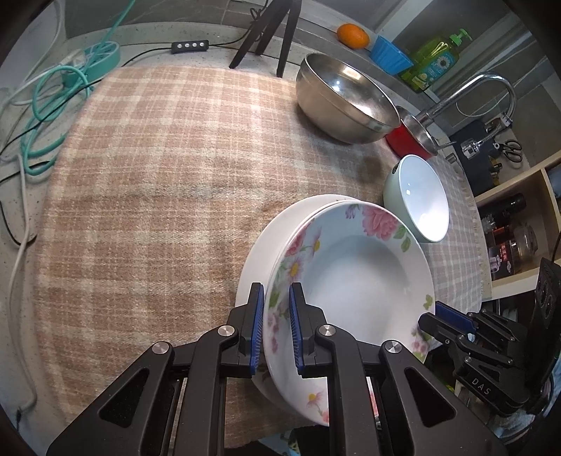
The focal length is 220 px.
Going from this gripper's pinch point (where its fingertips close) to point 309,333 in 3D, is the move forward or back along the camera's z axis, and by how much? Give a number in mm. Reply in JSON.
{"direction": "back", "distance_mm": 54}

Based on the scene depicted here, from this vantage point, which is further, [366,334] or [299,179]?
[299,179]

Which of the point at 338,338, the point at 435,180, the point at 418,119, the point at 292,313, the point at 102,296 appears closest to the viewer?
the point at 338,338

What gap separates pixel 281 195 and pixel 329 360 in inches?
6.16

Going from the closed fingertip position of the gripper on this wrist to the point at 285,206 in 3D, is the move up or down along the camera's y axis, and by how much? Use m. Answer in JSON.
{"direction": "up", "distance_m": 0.059}

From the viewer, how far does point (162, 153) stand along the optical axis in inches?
6.50

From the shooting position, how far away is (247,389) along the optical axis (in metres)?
0.140

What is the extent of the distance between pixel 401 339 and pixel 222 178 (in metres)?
0.224

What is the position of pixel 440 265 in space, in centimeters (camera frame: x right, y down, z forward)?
(27.9, 5.5, 28.9)

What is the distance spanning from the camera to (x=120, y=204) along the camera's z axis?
14.1 centimetres

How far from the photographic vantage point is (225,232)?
0.170 metres

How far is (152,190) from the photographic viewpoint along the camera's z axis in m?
0.154

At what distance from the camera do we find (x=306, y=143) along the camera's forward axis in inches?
9.19

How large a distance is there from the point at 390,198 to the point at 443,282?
21.2cm

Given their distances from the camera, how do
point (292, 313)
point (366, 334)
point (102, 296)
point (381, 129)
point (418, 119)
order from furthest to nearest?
point (418, 119)
point (381, 129)
point (366, 334)
point (102, 296)
point (292, 313)

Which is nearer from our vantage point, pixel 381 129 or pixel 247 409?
pixel 247 409

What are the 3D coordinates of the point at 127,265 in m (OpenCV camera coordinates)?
(-0.112, 0.024, 0.133)

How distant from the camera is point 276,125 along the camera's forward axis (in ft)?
0.736

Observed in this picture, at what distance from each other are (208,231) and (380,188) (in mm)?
224

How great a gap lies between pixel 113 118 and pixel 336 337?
26.1 centimetres

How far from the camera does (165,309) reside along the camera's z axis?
0.447 feet

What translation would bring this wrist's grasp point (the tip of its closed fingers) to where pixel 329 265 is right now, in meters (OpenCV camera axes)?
(0.040, -0.010, 0.028)

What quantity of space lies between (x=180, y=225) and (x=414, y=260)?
21.2cm

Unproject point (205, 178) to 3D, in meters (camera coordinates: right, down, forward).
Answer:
(-0.061, -0.047, 0.174)

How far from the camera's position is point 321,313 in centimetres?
9.2

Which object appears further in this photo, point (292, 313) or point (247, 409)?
point (247, 409)

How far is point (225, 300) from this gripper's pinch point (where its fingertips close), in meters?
0.049
